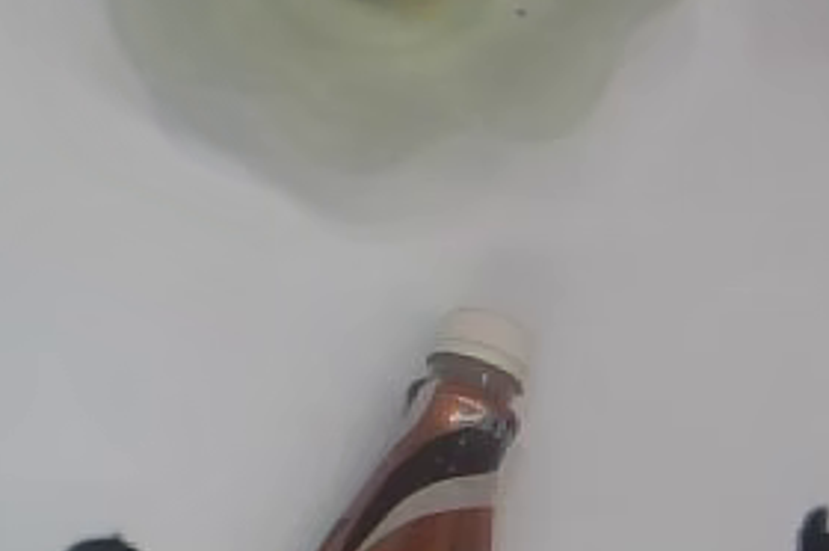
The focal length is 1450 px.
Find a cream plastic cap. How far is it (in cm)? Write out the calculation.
Position in the image: (484, 336)
Endpoints: (443, 323), (526, 356)
Span in pixels = √((526 − 443)² + (356 − 323)²) = 89 px
Real span ≈ 2.9 cm
Distance from the camera = focal length × real span ÷ span in pixels = 1450 × 2.9 ÷ 89 = 47.2 cm
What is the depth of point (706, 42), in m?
0.550
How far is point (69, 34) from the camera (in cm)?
52.1
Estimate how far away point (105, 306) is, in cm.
49.4
